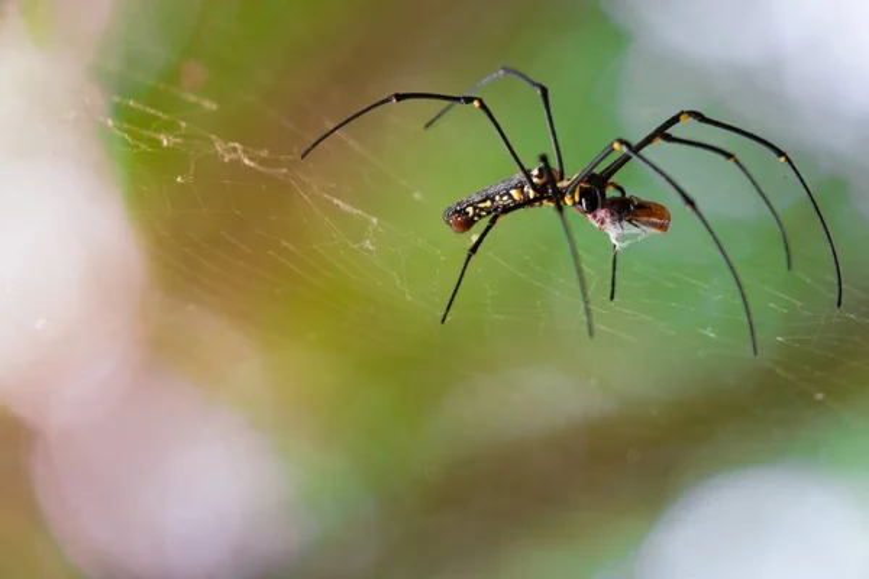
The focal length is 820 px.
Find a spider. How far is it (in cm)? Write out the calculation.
Position in the image: (593, 188)
Endpoints: (319, 136), (832, 236)
Span in the image = sqrt((832 - 319)^2 + (236 - 136)^2) = 523 px
Actual span ≈ 12.0 cm
Depth = focal length * actual span / span in the image = 820 * 12.0 / 523 = 18.8 cm
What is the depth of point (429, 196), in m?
0.255
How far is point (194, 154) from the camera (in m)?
0.230
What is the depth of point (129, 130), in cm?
23.1
